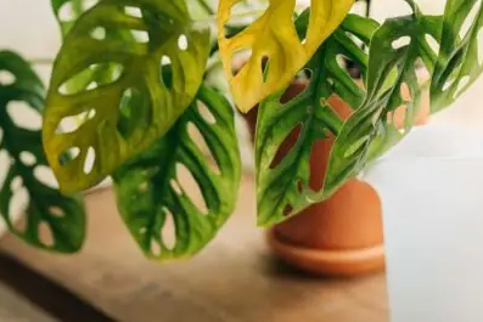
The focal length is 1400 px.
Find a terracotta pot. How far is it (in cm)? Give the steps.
Pixel: (335, 218)
Endpoints: (305, 82), (335, 276)
Size in the image = √((335 - 305)² + (276 - 82)²) = 196 px
Actual size ≈ 14.5 cm
Distance from the camera = focal length · actual size / size in the image = 1400 · 14.5 / 196 = 103.6 cm
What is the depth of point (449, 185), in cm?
89.5
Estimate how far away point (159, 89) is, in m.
0.91
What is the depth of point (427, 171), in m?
0.89
